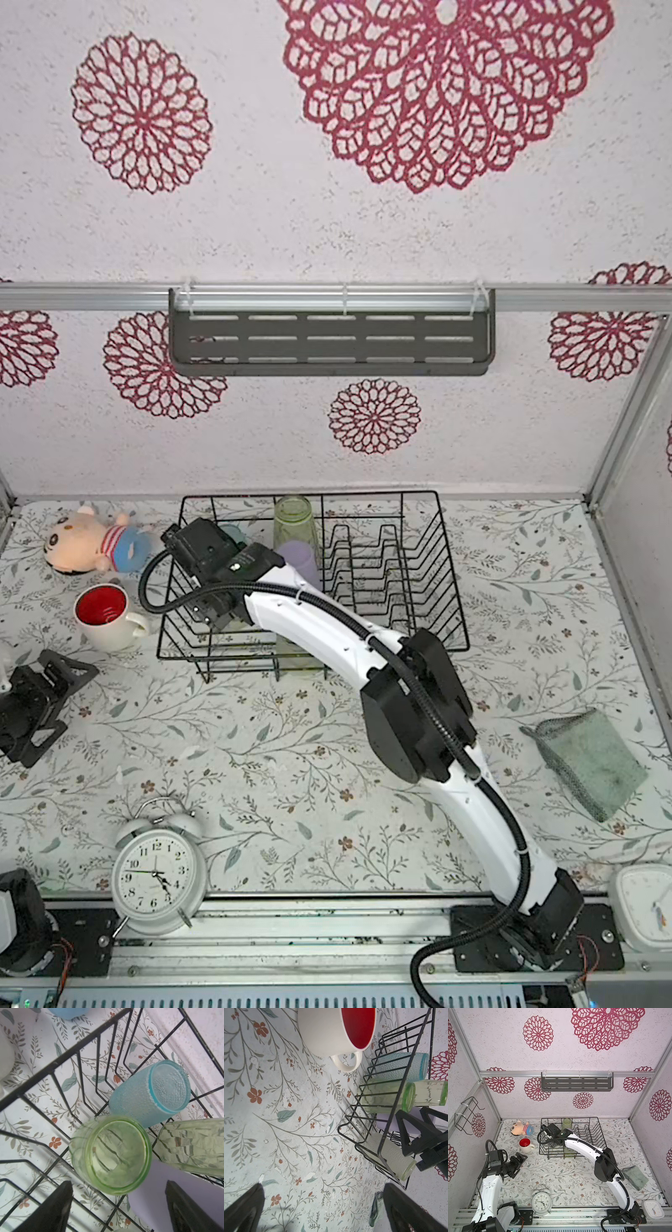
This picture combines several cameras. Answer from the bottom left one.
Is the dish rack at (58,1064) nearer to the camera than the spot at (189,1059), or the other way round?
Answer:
The closer one is the dish rack at (58,1064).
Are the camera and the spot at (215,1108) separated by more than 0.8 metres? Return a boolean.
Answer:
false
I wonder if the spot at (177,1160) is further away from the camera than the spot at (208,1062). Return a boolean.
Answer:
false
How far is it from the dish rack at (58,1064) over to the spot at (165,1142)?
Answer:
It comes to 0.192 metres.
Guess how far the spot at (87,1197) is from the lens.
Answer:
The depth is 0.201 metres.
